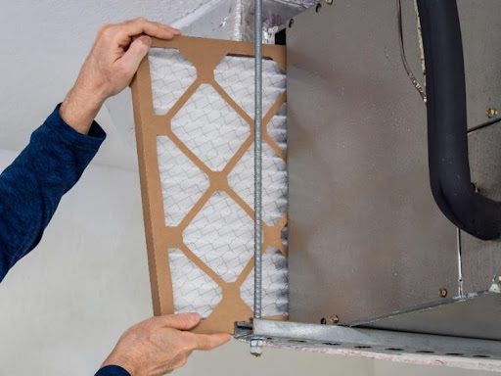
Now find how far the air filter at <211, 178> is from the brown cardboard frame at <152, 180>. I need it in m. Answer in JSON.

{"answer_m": 0.10}

